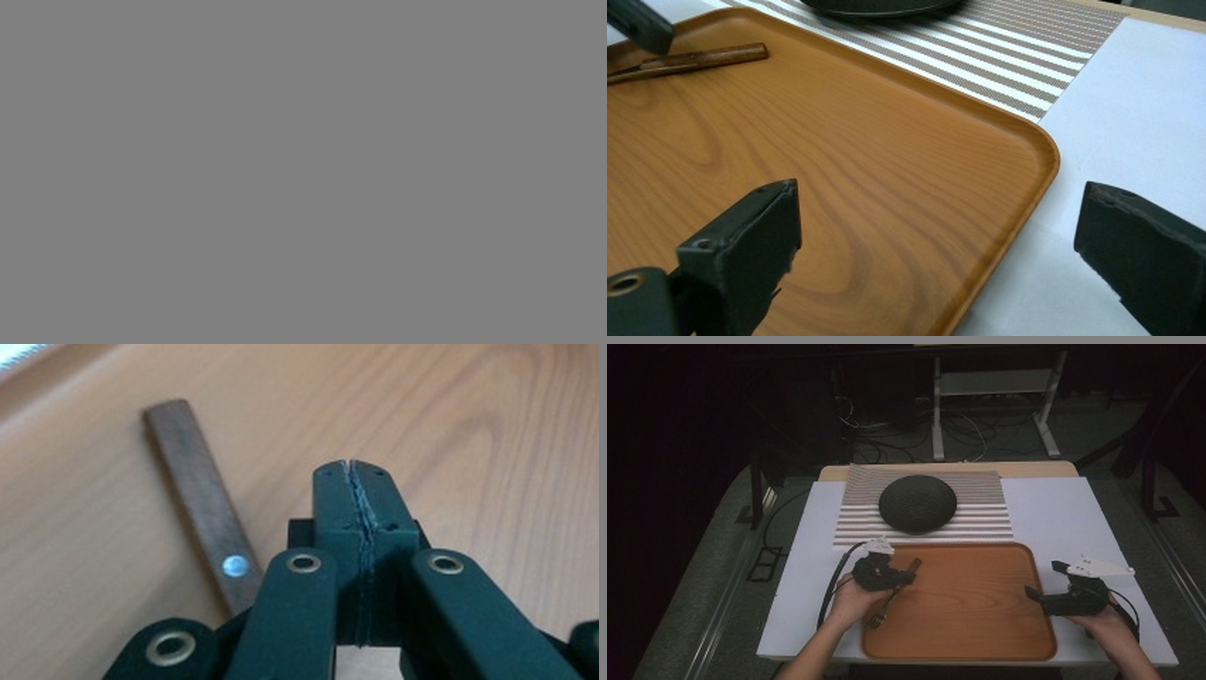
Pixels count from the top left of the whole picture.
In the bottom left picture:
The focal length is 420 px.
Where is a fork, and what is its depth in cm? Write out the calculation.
Location: (202, 498)
Edges: (186, 513), (229, 495)
Apparent span = sqrt((229 - 186)**2 + (513 - 495)**2) = 47 px
True span ~ 1.4 cm
Distance = focal length * true span / apparent span = 420 * 1.4 / 47 = 12.5 cm
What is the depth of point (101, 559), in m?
0.12
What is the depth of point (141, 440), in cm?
13.8
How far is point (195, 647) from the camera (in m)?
0.06
